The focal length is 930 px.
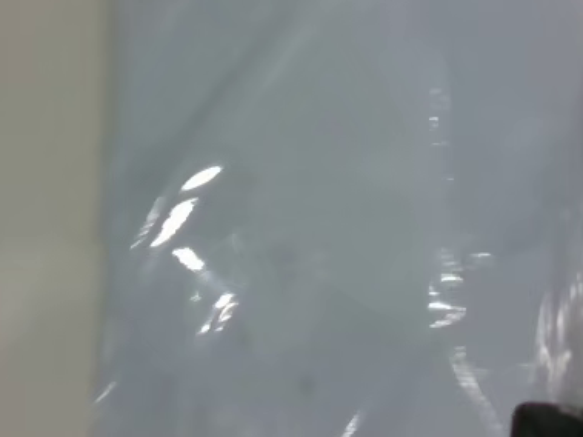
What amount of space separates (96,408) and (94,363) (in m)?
0.014

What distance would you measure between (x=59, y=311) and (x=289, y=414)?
11.5 centimetres

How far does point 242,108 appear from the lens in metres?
0.273

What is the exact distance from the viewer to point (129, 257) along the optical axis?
28.0 centimetres

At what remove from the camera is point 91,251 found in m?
0.293

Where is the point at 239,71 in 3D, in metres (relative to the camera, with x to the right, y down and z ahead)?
(-0.016, -0.044, 0.280)

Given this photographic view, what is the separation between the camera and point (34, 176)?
1.050 feet

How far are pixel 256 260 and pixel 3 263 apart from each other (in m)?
0.126

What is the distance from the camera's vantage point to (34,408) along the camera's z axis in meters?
0.285

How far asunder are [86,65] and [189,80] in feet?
0.166

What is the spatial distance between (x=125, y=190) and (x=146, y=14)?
0.208 feet

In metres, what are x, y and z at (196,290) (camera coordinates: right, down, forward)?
(-0.024, 0.018, 0.234)

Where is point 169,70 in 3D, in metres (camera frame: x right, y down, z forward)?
(-0.039, -0.048, 0.298)

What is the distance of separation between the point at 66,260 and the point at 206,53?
3.16 inches

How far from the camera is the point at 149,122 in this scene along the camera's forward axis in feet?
0.971

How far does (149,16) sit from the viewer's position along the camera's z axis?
31.2 cm

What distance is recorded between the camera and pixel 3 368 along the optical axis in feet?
0.978

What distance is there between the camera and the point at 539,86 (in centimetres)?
19.7
